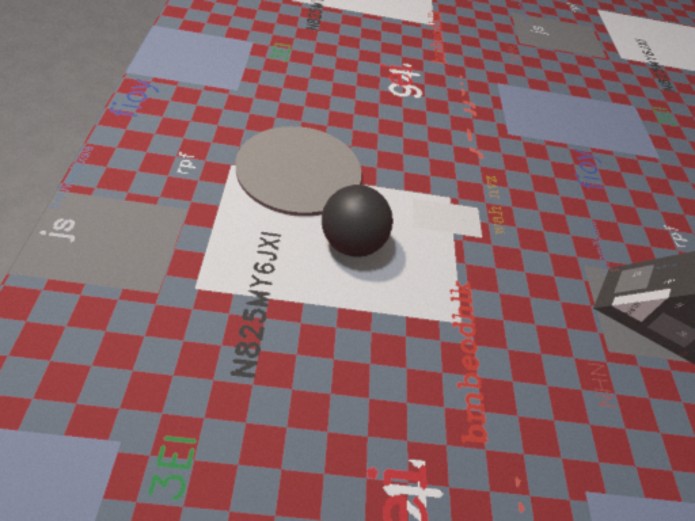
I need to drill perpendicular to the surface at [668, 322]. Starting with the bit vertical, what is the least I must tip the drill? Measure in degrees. 90°.
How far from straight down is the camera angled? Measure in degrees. 39°.
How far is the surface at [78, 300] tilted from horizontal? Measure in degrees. 0°.
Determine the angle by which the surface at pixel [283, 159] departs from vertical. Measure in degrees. 90°.
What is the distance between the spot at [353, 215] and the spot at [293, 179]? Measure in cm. 7.7 centimetres.
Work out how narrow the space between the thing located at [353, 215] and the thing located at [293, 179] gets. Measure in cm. 1.2 centimetres.
